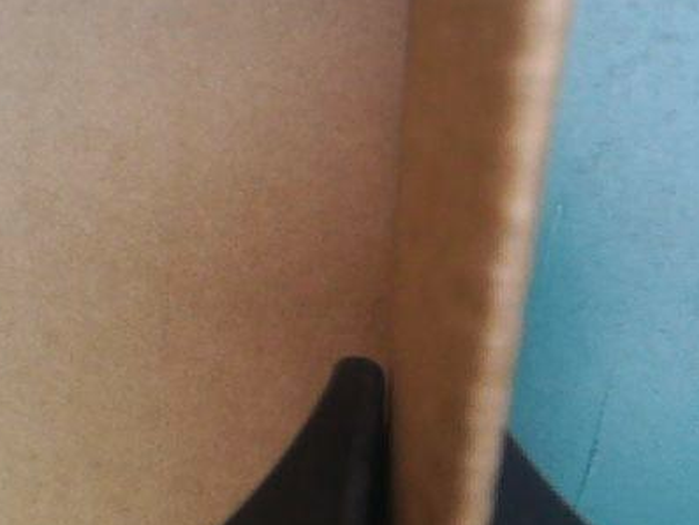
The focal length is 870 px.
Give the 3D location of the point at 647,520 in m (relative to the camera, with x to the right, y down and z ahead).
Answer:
(0.080, 0.069, 0.238)

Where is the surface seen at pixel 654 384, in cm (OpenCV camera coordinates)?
(8.1, 3.3, 23.3)

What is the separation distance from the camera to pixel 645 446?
0.236 m

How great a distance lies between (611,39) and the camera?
222 millimetres

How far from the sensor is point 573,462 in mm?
239

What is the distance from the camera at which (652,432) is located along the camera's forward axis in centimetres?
23.5

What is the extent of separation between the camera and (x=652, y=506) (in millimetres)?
238

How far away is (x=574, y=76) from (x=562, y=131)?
0.58 inches

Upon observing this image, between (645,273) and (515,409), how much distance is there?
51 mm

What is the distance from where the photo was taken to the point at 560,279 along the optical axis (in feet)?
0.763

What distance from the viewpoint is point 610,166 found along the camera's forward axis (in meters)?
0.226

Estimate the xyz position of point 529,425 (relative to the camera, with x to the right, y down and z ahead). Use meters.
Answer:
(0.049, 0.044, 0.239)

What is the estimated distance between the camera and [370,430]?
3.92 inches

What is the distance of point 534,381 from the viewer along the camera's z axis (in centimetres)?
23.7
